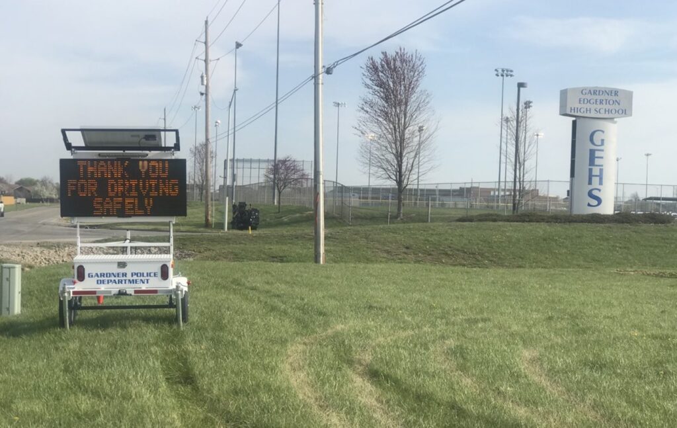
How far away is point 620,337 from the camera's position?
812 centimetres

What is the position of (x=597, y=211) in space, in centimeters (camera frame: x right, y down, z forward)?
(1317, -13, 3312)

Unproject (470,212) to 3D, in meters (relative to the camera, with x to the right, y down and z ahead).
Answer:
(9.73, -0.10, 48.16)

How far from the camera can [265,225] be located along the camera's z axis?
151 feet

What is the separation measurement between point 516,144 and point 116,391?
37801 millimetres

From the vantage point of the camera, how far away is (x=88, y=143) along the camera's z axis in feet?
30.6

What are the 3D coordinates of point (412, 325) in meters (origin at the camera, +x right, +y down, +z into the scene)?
(0.99, 1.49, 8.68)

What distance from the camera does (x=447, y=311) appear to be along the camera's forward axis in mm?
9859

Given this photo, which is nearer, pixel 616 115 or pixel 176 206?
pixel 176 206

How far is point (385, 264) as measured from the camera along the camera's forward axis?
19.0 meters

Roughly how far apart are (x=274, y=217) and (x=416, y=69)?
56.1 feet

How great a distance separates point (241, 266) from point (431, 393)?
37.5 ft

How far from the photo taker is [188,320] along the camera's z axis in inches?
341

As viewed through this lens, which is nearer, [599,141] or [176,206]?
[176,206]

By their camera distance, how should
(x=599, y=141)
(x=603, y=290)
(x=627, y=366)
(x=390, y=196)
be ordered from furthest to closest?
(x=390, y=196)
(x=599, y=141)
(x=603, y=290)
(x=627, y=366)

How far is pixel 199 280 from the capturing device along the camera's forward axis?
13328 millimetres

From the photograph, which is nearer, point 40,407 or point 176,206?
point 40,407

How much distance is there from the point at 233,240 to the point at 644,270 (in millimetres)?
15469

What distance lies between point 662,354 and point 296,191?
62.6m

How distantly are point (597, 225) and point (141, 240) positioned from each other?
66.9ft

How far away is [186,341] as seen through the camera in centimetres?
751

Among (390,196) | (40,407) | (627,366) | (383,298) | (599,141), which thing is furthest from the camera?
(390,196)

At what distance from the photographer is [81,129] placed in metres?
9.02
